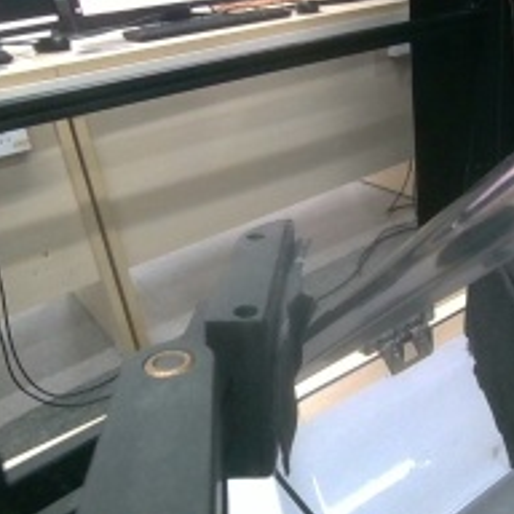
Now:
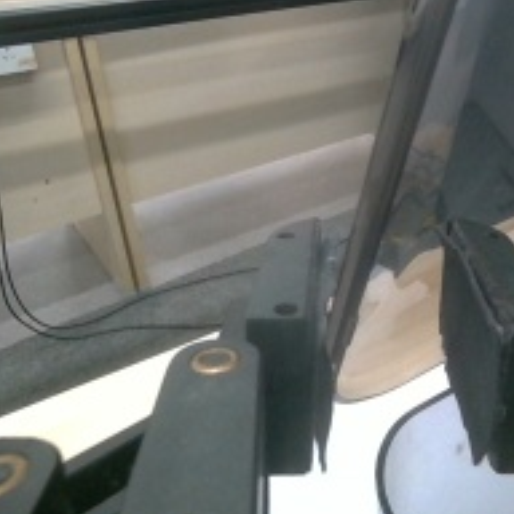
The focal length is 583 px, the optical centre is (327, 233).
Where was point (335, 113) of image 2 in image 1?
[319, 165]
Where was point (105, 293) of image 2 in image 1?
[108, 358]
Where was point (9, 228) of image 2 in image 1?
[11, 302]
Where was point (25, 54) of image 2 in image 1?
[19, 137]
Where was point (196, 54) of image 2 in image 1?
[181, 122]
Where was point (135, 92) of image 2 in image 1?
[125, 162]
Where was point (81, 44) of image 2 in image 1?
[71, 122]
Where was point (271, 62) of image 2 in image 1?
[253, 123]
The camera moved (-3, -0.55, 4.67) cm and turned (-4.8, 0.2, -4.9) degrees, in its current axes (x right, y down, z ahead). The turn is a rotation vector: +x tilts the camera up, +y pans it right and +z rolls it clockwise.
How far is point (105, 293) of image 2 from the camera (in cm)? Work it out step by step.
In image 1: (108, 358)
Lens distortion: small
Corrected for the turn = (108, 358) rotated by (4.8, -0.2, 4.9) degrees = (101, 289)
Shift in x = 101 − 105 = -4 px, too small to triangulate
Depth ≈ 147.1 cm
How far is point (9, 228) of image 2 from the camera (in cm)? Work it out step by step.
In image 1: (11, 302)
Lens distortion: small
Corrected for the turn = (11, 302) rotated by (4.8, -0.2, 4.9) degrees = (7, 226)
Shift in x = 7 − 9 = -2 px, too small to triangulate
Depth ≈ 120.3 cm
